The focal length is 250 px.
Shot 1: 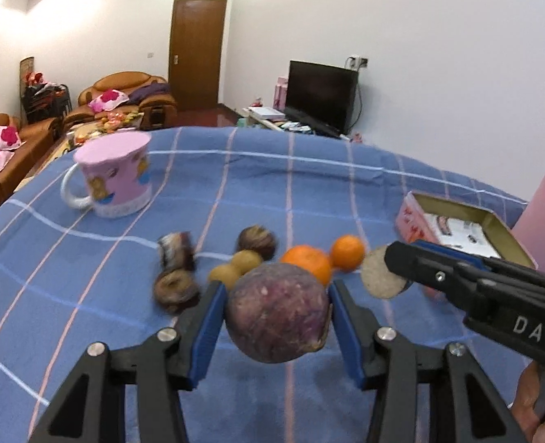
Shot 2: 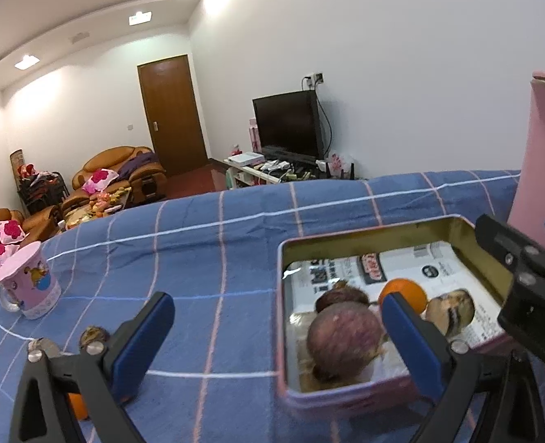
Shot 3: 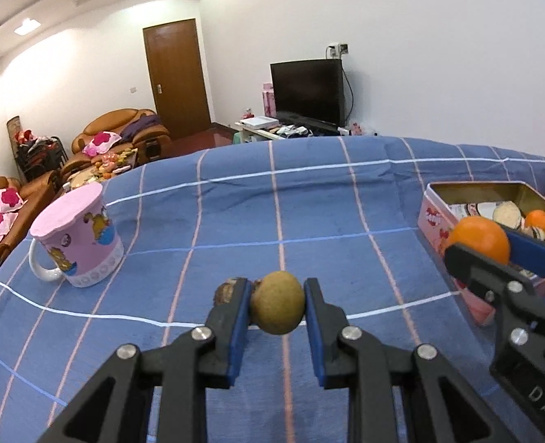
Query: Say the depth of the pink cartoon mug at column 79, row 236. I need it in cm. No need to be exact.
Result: About 19 cm
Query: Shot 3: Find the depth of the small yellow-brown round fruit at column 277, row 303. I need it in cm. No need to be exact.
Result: About 10 cm
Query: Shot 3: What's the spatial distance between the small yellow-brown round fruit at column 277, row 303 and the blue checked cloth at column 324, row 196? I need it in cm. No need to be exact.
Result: About 19 cm
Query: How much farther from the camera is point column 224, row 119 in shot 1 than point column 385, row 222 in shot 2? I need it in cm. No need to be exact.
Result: 329 cm
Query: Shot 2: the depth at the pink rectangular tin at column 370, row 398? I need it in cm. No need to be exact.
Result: About 10 cm
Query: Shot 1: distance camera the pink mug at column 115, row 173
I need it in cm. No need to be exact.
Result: About 23 cm
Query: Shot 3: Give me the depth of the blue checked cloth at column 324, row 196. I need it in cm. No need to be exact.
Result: About 27 cm
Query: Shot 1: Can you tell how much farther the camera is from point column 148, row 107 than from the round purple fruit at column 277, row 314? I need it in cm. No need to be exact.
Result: About 247 cm
